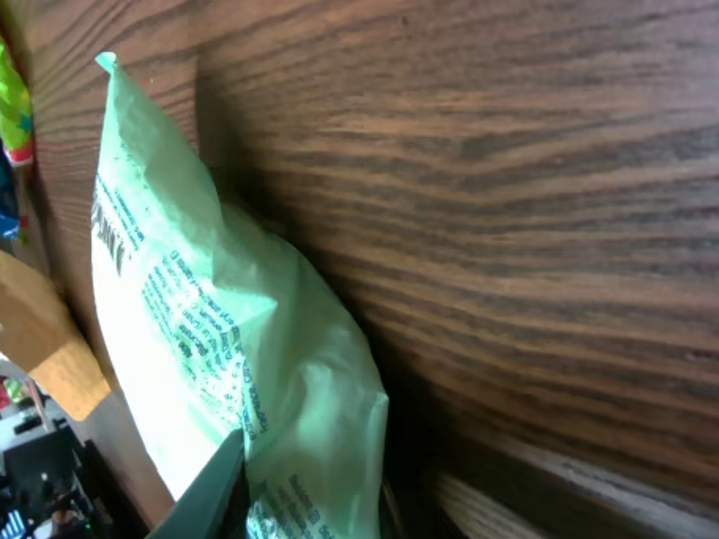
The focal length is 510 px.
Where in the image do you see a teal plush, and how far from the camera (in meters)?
I can't answer that: there isn't a teal plush in the photo.

camera to point [677, 401] distance pls
A rough figure will do. Tell me briefly.
0.06 metres.

